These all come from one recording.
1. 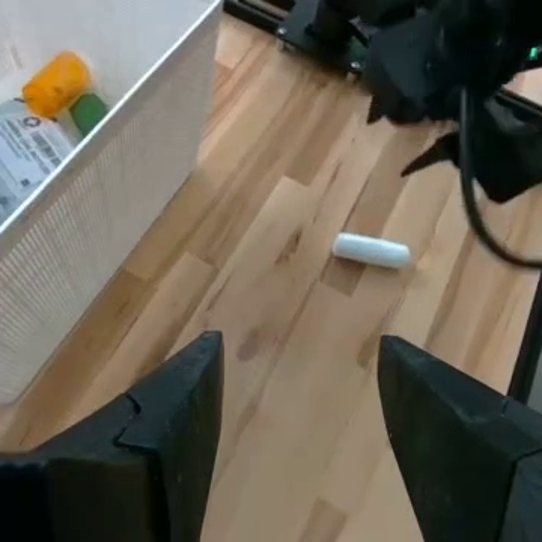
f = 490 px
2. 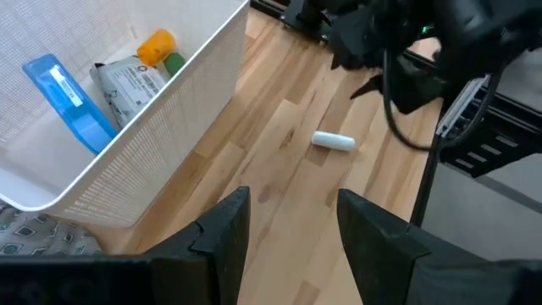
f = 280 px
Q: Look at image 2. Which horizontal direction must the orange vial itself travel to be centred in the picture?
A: right
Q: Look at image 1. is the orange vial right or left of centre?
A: left
